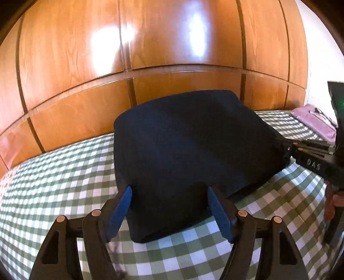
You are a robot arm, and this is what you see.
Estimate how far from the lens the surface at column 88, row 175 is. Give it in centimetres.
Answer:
Looks like 22.1 cm.
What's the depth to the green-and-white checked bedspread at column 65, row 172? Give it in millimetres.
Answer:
230 mm or so.
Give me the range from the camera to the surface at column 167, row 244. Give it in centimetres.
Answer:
The depth is 12.4 cm.
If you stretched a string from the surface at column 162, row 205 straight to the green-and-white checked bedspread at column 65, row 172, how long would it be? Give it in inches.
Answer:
About 10.2 in, straight-line.
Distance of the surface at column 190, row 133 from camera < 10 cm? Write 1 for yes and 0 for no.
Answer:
0
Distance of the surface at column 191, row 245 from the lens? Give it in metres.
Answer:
It's about 0.120 m away.
